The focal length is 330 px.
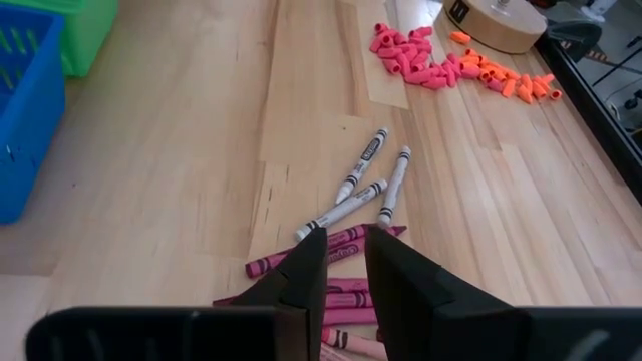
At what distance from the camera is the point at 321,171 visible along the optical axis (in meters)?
0.238

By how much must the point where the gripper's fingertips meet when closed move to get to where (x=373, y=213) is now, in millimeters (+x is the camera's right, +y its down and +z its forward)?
(28, 3, 122)

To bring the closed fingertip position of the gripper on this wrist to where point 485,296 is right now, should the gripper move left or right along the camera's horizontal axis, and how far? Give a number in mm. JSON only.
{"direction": "right", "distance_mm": 21}

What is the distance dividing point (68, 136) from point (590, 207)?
429 mm

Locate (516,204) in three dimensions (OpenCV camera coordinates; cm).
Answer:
(17.0, 1.8, 27.9)

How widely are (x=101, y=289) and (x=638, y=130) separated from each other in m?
2.883

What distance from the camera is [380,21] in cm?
39.7

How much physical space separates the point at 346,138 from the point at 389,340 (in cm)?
19.5

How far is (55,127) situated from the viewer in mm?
198

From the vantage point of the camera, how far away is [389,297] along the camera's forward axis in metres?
0.086

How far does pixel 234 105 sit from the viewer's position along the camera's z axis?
252 millimetres

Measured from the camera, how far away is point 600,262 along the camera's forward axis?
0.267 metres

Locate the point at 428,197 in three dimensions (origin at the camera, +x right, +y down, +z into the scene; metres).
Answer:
(0.086, 0.011, 0.255)

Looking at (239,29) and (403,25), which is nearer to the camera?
(239,29)

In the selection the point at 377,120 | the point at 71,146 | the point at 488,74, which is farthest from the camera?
the point at 488,74

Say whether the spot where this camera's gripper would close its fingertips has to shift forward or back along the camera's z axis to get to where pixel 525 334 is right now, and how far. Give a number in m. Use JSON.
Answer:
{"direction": "back", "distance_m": 0.069}

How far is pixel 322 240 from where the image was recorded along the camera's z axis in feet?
0.302

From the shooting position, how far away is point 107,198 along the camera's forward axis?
18.4 cm

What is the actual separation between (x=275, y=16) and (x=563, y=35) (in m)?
0.427

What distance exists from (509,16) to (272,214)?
43.6 centimetres

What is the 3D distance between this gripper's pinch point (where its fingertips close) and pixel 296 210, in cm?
10.9

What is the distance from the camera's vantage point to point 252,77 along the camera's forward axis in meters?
0.275

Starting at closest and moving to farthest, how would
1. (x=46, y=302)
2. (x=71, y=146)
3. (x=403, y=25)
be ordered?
1. (x=46, y=302)
2. (x=71, y=146)
3. (x=403, y=25)

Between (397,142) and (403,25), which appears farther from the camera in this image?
(403,25)

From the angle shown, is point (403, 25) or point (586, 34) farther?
point (586, 34)

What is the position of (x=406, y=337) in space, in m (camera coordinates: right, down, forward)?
(0.020, 0.036, 0.076)

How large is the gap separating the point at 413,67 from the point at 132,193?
290 millimetres
